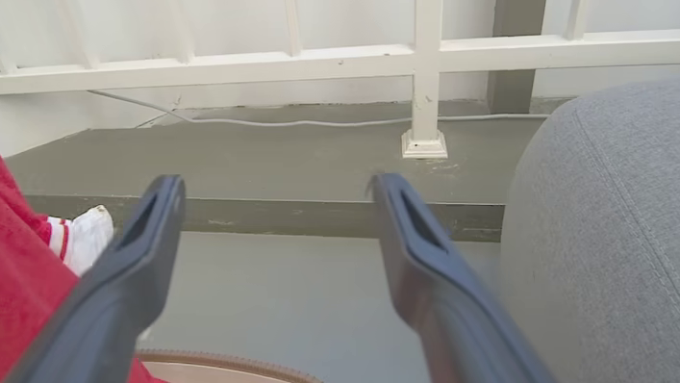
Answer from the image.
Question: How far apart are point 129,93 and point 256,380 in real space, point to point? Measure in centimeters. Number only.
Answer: 74.9

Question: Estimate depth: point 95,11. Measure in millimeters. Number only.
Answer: 905

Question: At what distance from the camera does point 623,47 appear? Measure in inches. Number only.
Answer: 26.9

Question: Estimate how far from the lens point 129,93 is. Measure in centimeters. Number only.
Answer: 96.2

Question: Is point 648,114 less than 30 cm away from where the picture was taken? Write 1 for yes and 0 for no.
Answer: 0

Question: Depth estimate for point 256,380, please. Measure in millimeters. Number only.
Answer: 446

